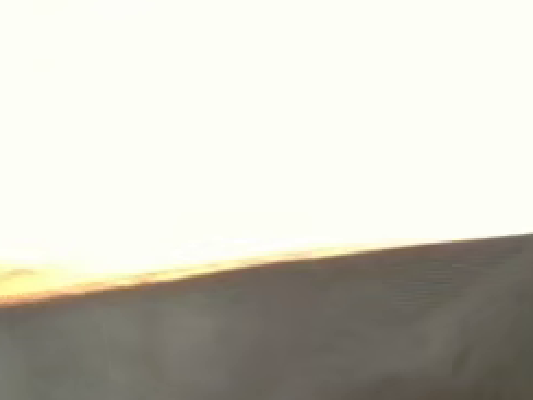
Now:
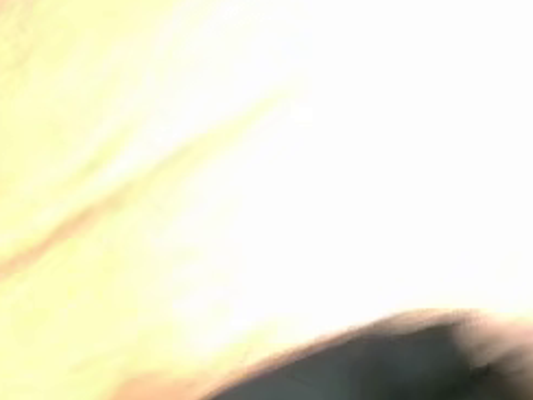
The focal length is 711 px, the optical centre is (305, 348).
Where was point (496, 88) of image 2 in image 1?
out of view
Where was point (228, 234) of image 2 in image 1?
out of view
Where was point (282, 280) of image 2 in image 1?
out of view
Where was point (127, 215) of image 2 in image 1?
out of view
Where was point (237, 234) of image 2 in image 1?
out of view
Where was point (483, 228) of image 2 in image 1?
out of view
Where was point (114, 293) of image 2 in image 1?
out of view
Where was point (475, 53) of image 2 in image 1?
out of view
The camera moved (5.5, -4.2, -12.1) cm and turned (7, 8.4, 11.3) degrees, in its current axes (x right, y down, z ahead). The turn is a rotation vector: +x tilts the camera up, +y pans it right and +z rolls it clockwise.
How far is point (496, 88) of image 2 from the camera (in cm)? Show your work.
Match in image 1: out of view, so can't triangulate
Depth by eye ≈ 21.4 cm
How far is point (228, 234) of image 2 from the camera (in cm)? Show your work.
Match in image 1: out of view, so can't triangulate
Depth by eye ≈ 25.3 cm
